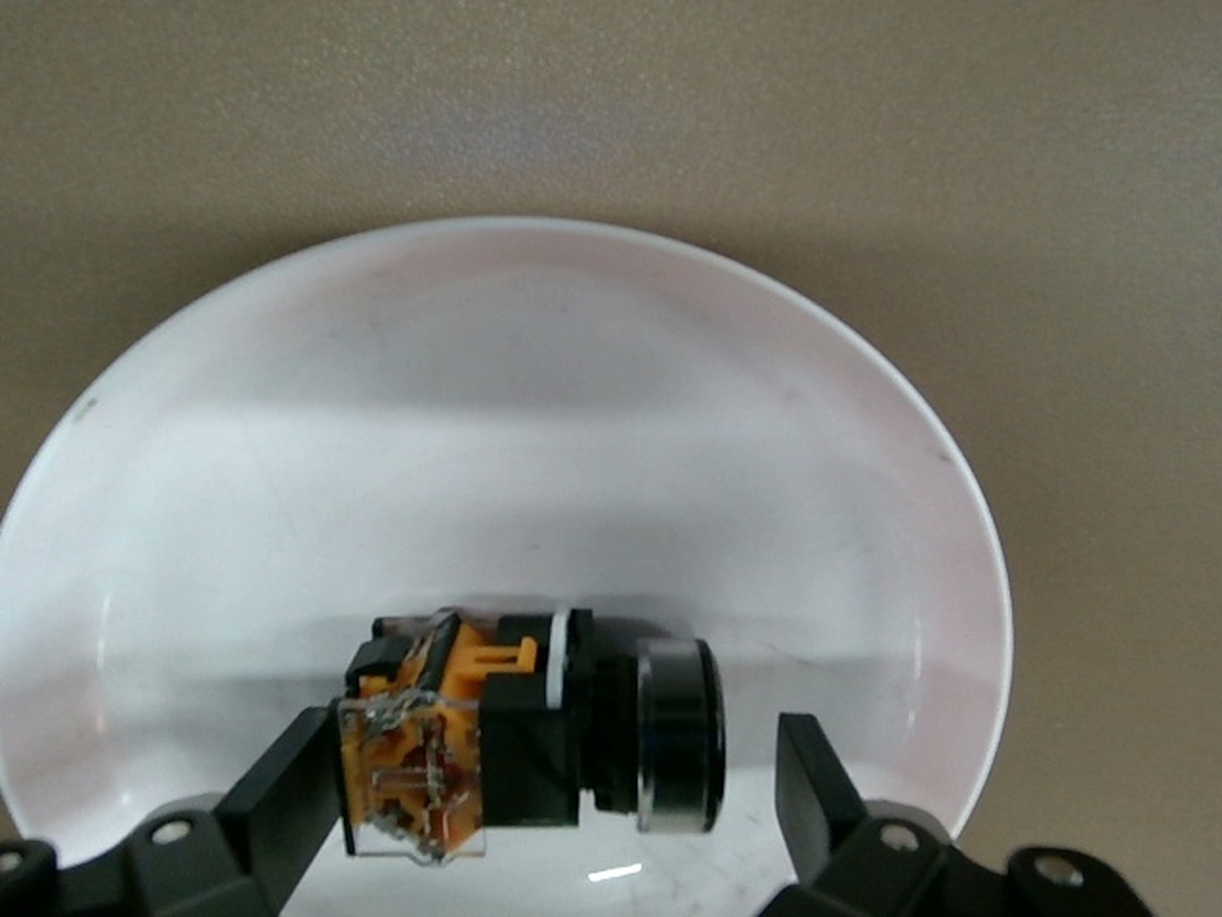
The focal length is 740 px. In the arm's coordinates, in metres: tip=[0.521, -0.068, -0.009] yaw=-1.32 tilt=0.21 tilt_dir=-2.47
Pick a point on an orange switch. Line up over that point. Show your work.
Orange switch: pixel (526, 736)
Where the gripper would land: (566, 730)
Gap right in the picture: about -0.007 m
Gap up in the picture: about 0.026 m
Picture right, in the arm's axes = (cos(yaw), sin(yaw)) = (cos(-1.32), sin(-1.32)) = (0.248, -0.969)
Picture up, in the arm's axes = (-sin(yaw), cos(yaw)) = (0.969, 0.248)
Move = gap right * picture right + gap up * picture up = -0.007 * (0.248, -0.969) + 0.026 * (0.969, 0.248) = (0.023, 0.013) m
Target = tip + move = (0.521, -0.068) + (0.023, 0.013) = (0.544, -0.055) m
Distance to move = sqrt(0.023^2 + 0.013^2) = 0.026 m
Lined up already (within 0.02 m)? 0.026 >= 0.02, so no
